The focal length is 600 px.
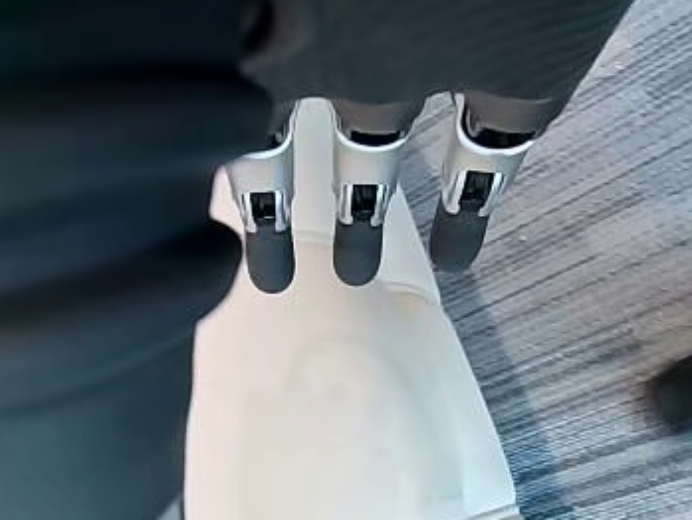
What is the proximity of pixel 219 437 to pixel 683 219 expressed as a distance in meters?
0.491

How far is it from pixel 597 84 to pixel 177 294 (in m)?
0.661

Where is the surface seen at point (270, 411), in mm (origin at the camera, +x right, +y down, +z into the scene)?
(-38, 77, 297)

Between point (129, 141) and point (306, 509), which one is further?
point (306, 509)

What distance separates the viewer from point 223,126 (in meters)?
0.061

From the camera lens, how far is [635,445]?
1.808 feet

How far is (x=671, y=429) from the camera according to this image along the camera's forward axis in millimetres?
542

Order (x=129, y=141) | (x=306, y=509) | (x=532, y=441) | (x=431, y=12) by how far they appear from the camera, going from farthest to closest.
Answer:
(x=532, y=441) > (x=306, y=509) > (x=431, y=12) > (x=129, y=141)

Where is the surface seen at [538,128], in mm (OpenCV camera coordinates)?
(38, -25, 124)

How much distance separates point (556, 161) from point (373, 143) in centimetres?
54.5

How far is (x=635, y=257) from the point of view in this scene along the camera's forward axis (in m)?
0.590

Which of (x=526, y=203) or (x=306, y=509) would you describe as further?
(x=526, y=203)

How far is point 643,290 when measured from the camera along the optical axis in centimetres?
57.9

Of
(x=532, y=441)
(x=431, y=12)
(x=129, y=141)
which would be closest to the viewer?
(x=129, y=141)

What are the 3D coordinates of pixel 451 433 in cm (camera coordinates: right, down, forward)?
(7.7, 12.8, 43.4)

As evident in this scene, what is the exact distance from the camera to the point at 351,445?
0.311m

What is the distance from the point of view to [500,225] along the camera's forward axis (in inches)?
25.58

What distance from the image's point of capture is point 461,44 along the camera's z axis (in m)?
0.083

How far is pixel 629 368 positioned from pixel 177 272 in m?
0.589

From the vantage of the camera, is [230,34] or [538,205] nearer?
[230,34]

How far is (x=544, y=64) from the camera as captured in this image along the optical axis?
91 mm

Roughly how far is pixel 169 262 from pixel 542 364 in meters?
0.591
